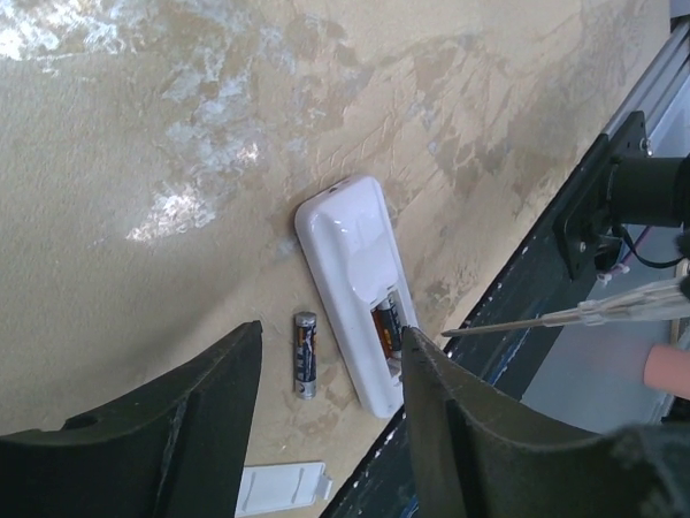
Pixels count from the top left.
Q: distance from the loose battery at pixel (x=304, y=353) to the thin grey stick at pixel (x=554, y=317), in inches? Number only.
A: 4.4
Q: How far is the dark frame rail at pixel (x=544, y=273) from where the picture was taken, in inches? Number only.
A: 14.8
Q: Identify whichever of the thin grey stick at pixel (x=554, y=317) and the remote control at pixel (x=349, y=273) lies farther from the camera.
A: remote control
